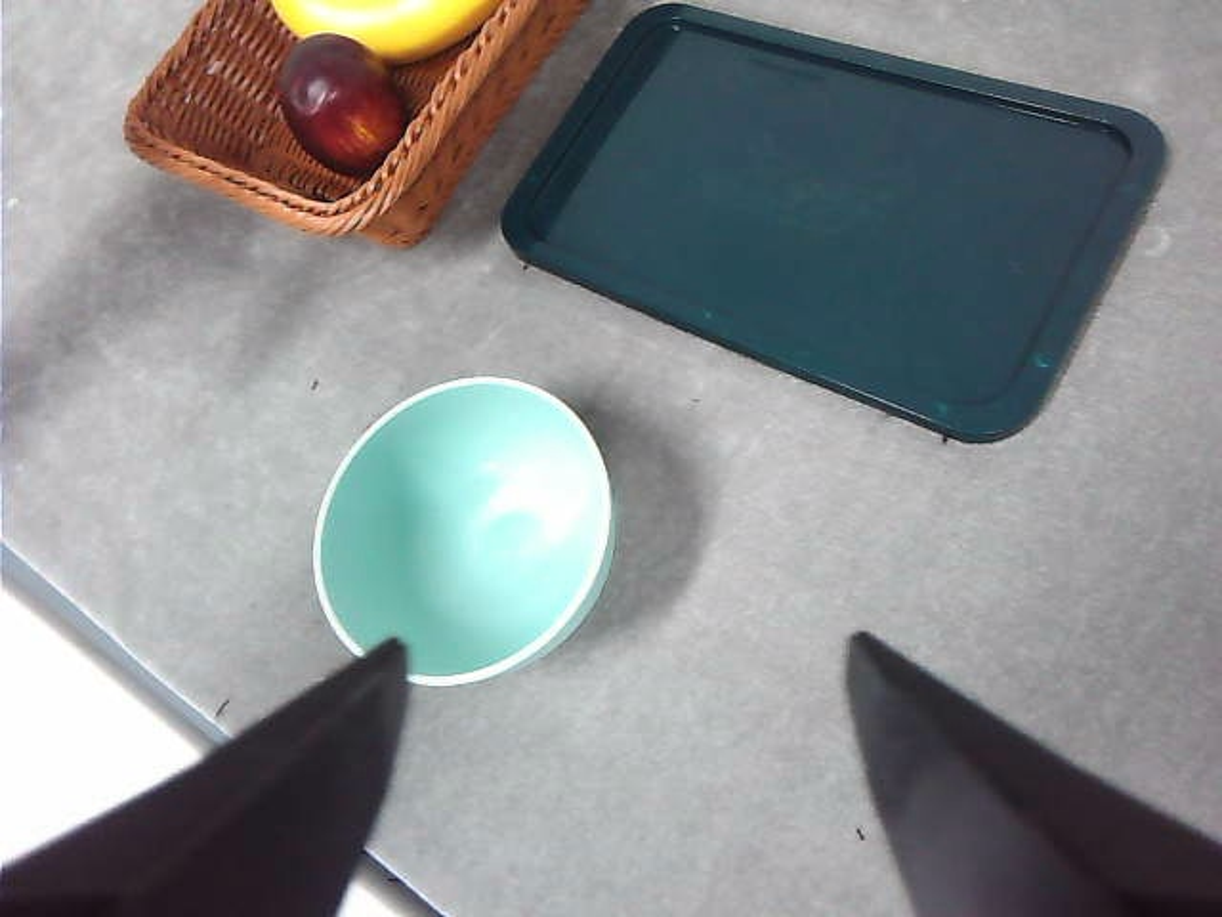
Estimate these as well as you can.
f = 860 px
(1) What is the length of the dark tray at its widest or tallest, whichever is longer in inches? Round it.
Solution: 11 inches
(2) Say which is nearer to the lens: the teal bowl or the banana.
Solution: the teal bowl
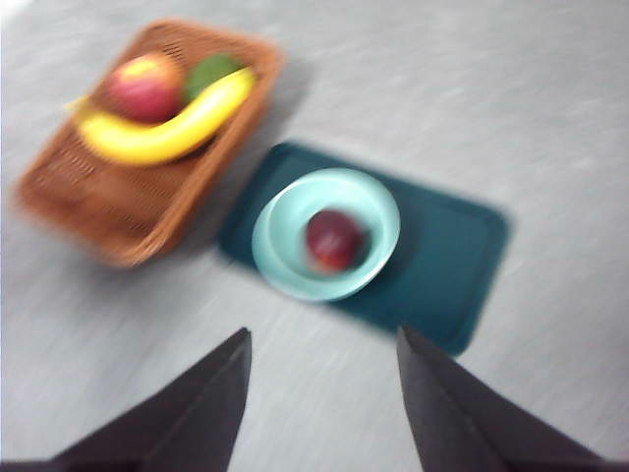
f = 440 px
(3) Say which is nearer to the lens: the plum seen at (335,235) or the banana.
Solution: the plum
